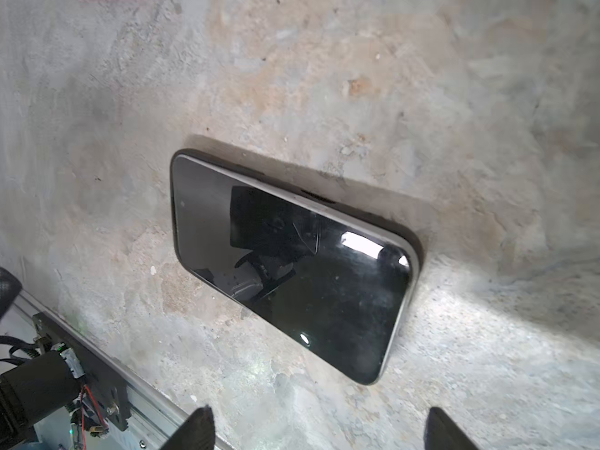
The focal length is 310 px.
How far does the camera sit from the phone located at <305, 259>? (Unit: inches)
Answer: 5.9 inches
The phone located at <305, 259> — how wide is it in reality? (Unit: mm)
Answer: 74 millimetres
